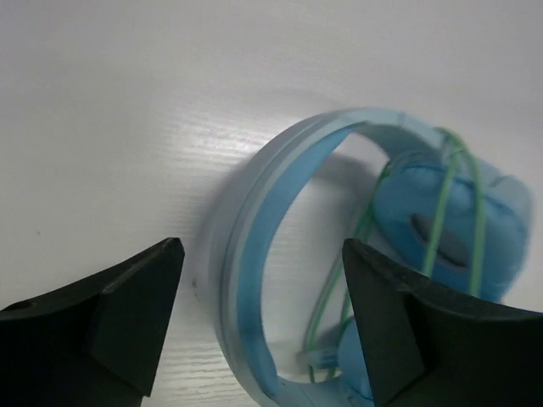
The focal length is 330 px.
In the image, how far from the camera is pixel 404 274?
9.9 centimetres

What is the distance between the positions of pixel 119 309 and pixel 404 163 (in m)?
0.17

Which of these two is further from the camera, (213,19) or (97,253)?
(213,19)

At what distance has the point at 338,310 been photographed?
0.24 metres

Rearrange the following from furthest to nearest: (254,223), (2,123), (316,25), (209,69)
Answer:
1. (316,25)
2. (209,69)
3. (2,123)
4. (254,223)

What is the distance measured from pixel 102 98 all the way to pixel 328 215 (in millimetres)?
161

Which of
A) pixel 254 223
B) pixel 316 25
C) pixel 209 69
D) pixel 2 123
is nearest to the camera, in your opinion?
pixel 254 223

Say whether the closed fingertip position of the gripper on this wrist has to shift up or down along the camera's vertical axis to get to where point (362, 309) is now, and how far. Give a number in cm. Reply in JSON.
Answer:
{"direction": "down", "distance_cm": 2.1}

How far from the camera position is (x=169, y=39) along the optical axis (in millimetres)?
204

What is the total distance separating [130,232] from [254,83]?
0.12 metres

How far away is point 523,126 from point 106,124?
37.1 cm

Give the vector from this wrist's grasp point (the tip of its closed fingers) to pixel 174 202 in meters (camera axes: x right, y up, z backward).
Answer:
(-0.054, 0.020, -0.050)

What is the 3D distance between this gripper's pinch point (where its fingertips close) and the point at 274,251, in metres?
0.07

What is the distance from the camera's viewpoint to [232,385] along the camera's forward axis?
20.6 cm

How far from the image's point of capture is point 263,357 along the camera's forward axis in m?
0.15

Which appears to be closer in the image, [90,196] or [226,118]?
[90,196]

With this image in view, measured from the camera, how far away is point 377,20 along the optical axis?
26.6 centimetres

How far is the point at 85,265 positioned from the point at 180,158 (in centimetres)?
8.0

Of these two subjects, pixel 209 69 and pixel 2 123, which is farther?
pixel 209 69

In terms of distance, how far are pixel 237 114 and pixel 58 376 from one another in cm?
18.0

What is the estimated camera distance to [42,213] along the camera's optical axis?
0.17 meters

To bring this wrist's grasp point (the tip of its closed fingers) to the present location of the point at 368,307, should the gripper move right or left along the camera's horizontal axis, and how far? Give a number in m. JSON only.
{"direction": "right", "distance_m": 0.038}

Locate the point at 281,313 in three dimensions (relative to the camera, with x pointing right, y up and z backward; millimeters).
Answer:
(5, -70, -221)

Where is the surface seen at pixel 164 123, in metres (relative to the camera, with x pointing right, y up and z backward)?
(-0.066, 0.051, -0.200)

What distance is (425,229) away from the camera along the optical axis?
21.0cm

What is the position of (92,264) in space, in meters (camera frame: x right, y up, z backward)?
(-0.100, -0.031, -0.181)

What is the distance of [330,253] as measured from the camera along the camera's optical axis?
0.24m
